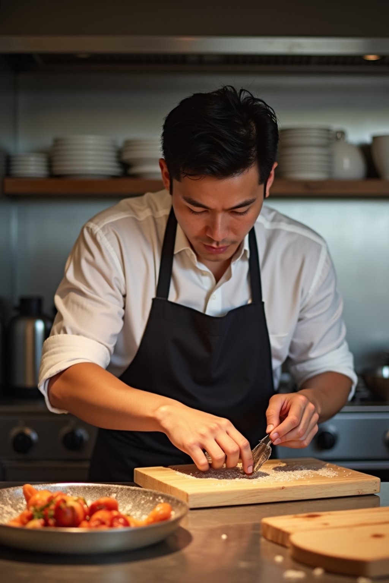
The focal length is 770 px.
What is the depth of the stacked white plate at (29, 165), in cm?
284.0
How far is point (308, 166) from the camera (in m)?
2.77
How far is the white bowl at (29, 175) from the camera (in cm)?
284.2
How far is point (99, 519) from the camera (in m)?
1.02
